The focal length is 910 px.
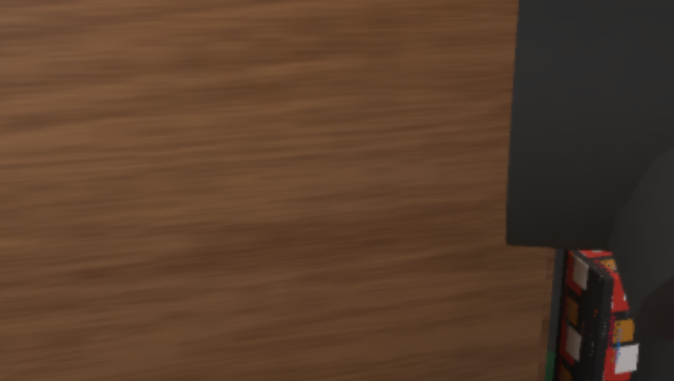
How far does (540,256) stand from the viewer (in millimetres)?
653

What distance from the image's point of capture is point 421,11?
57.5cm

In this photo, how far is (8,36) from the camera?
525 mm

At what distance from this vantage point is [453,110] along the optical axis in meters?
0.601

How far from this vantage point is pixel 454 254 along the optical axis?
635 mm

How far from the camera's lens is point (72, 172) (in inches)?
21.84

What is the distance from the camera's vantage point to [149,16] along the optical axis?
539 mm

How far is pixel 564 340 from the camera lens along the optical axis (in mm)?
835
